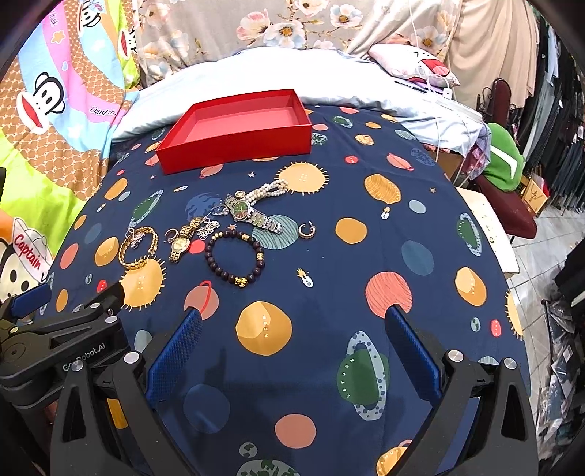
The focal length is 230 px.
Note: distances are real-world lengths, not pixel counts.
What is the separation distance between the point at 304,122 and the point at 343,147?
81 mm

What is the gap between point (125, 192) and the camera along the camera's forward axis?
0.30 metres

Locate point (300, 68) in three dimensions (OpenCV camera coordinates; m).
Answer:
(0.027, -0.702, 0.694)

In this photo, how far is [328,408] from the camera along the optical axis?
5.40 inches

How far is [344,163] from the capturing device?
0.31 m

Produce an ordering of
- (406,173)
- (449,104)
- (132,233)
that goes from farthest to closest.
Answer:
(449,104) → (406,173) → (132,233)

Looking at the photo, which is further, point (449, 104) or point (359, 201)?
point (449, 104)

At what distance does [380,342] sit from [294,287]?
90mm

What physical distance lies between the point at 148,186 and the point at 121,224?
8.2 centimetres

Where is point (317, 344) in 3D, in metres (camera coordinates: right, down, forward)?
(0.019, 0.078, 0.169)

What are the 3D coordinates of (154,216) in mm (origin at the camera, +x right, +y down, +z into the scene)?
(-185, -39, 260)

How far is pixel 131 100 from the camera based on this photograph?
0.55 meters

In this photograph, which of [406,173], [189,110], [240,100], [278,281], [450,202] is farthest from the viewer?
[240,100]

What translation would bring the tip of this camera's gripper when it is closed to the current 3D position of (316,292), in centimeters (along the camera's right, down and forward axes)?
(1.9, 0.3, 6.7)

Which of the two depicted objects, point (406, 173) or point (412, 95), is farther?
point (412, 95)

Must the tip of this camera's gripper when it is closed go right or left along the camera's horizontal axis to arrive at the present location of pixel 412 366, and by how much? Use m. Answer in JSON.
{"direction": "right", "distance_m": 0.049}

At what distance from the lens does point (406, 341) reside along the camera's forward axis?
3.31 inches

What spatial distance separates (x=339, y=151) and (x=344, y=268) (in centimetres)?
21.0

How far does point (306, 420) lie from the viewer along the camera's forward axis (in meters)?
0.13

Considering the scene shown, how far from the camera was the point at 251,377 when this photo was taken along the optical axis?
153 mm

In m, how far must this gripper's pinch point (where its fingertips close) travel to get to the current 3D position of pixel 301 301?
0.06

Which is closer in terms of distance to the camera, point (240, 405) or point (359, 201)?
point (240, 405)

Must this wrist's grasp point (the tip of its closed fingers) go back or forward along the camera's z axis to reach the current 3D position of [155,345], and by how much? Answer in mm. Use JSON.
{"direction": "back", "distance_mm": 56}

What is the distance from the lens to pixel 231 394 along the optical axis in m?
0.14

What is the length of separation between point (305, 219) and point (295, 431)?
0.677ft

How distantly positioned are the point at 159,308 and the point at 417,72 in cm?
118.1

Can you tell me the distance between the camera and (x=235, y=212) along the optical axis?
0.25 meters
